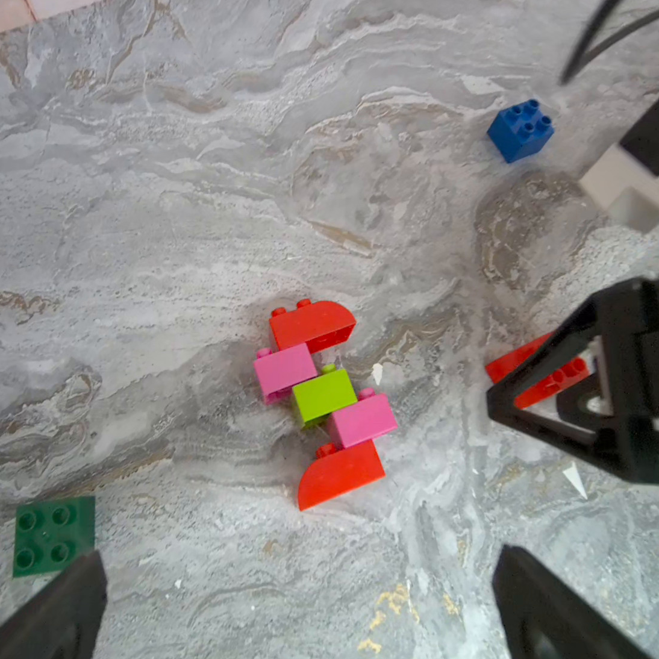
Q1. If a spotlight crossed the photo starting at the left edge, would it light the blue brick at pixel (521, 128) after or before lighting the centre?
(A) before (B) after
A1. B

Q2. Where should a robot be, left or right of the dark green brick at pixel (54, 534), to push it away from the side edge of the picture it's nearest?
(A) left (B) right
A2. A

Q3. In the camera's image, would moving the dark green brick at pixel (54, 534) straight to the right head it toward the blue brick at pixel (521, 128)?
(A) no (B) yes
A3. B

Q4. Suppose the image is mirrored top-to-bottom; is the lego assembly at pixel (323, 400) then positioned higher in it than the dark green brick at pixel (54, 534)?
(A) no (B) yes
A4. A

